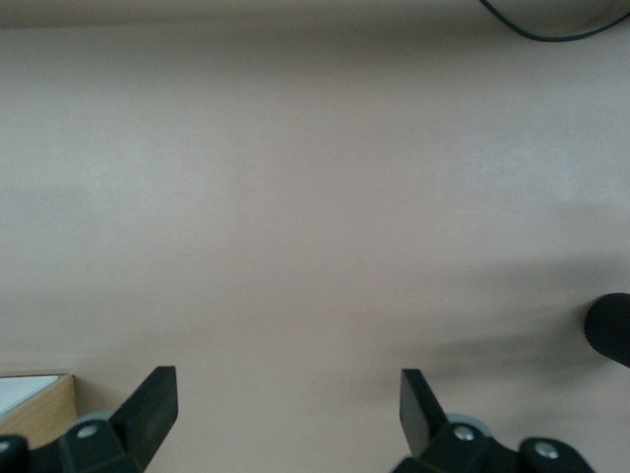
Going straight from the surface at 208,314 to the surface at 138,314 covers 0.101 m.
By my estimate, the surface at 178,158 is 0.531 m from the camera.
Looking through the camera, the surface at 138,314 is about 0.547 m away.
The z-distance from the camera to the surface at 208,314 is 0.548 m.
The surface at 157,299 and the surface at 34,415 sit about 0.198 m from each other.
